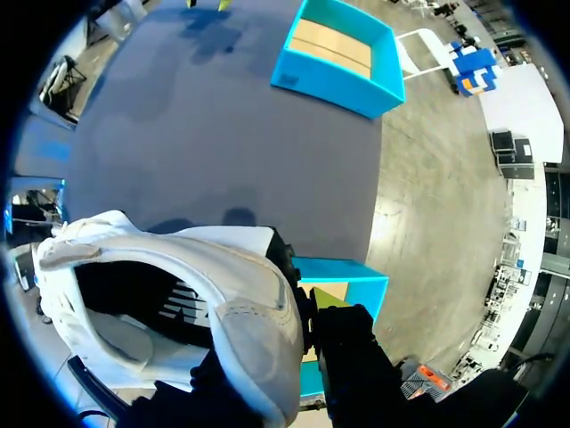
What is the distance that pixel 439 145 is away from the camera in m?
1.655

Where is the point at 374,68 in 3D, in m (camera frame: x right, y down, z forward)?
(0.249, -0.489, 0.421)

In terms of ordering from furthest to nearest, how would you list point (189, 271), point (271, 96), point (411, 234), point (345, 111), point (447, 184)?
point (447, 184), point (411, 234), point (345, 111), point (271, 96), point (189, 271)

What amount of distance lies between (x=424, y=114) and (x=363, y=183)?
6.625 ft

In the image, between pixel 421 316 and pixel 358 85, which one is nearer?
pixel 358 85

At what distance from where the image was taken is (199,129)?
0.343m

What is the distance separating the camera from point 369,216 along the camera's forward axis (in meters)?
0.484

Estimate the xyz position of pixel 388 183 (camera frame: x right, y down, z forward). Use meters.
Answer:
(0.780, -0.309, 1.451)

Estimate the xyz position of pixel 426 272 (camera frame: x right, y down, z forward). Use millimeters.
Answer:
(1502, 619, 1754)

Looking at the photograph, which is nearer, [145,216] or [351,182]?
[145,216]

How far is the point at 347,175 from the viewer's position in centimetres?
45.4

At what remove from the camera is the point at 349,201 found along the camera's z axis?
462mm

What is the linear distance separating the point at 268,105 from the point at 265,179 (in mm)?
182

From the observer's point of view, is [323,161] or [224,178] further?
[323,161]

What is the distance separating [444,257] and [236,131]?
2639 millimetres

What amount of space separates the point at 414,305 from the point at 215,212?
2363mm

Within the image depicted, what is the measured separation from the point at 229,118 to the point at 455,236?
2.852 metres

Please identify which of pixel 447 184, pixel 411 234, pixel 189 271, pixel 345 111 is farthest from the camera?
pixel 447 184

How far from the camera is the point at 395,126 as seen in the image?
1.429 metres

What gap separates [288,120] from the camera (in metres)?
0.398

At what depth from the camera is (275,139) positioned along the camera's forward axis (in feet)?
1.294

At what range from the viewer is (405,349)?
6.232 feet

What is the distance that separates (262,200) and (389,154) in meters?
1.452
